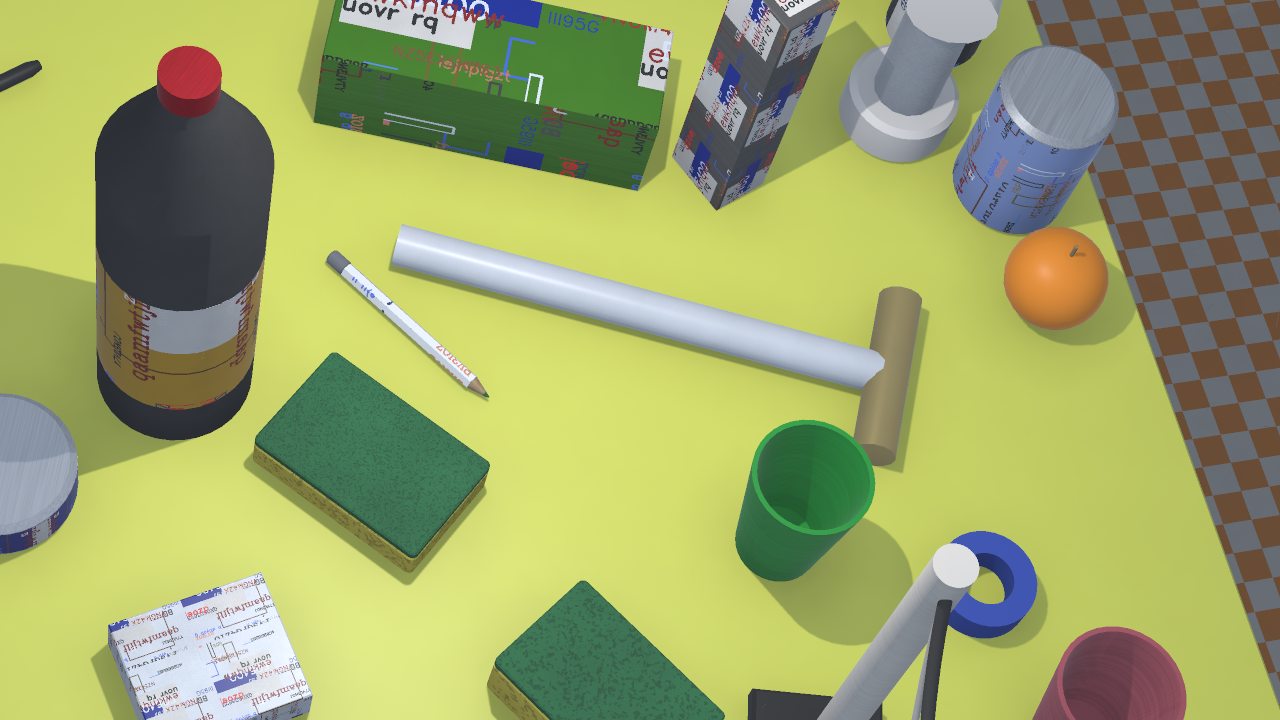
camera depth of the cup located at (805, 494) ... 1.50 m
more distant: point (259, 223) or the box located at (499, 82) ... the box located at (499, 82)
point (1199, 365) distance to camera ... 2.56 m
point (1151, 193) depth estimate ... 2.64 m
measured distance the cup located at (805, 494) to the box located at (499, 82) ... 0.30 m
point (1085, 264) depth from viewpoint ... 1.57 m
